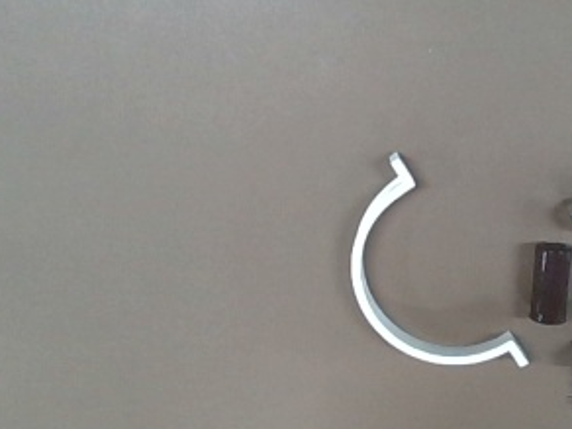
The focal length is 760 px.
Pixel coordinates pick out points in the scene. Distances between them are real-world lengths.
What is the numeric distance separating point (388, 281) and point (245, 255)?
120 millimetres

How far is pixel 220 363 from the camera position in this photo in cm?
65.9

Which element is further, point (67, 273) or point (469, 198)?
point (67, 273)

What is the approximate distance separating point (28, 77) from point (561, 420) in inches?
20.47

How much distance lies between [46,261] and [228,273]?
155mm

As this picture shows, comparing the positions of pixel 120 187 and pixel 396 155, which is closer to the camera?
pixel 396 155

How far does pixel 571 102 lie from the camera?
22.25 inches

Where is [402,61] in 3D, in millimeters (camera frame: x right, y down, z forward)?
(90, -117, 582)

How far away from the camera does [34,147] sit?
64.8 centimetres

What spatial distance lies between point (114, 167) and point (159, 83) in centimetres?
7.9

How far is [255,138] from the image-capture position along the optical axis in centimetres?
61.4

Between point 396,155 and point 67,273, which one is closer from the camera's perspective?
point 396,155

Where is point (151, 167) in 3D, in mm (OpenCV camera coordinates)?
(-106, -37, 634)

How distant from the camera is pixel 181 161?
629 millimetres

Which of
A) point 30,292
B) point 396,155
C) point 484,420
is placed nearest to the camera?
point 396,155

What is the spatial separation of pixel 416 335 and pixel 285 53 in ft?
0.825

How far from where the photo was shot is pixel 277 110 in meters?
0.607

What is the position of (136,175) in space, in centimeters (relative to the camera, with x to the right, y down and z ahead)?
(-11.9, -3.1, 63.8)

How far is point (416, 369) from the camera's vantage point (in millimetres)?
630

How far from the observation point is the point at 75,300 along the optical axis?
670 mm

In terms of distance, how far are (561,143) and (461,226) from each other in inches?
4.00

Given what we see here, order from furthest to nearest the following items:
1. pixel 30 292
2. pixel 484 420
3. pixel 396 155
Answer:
pixel 30 292, pixel 484 420, pixel 396 155

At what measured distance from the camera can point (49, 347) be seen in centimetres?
68.3
